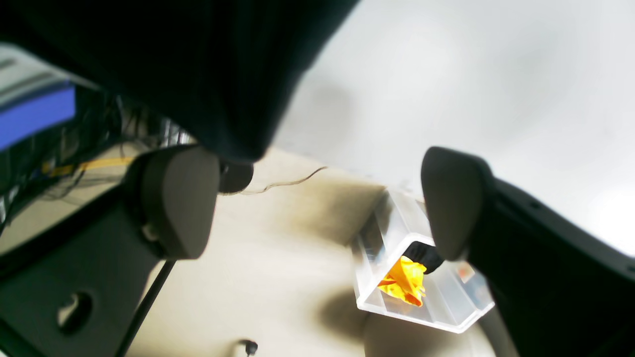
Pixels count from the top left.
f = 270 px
(1) Find which of the surface at [338, 184] and the surface at [415, 229] lies farther from the camera.
Solution: The surface at [338, 184]
(2) Work out how far the surface at [56, 115] is from the camera's viewpoint. I need it in millimeters. A rough figure will do.
Solution: 348 millimetres
(3) Quick one: depth of the surface at [423, 312] (millimeters)? A rough figure will do.
Solution: 1179 millimetres
(4) Is the surface at [231, 227] less than 3000 millimetres from the camera? Write 1 for yes and 0 for no.
Solution: 1
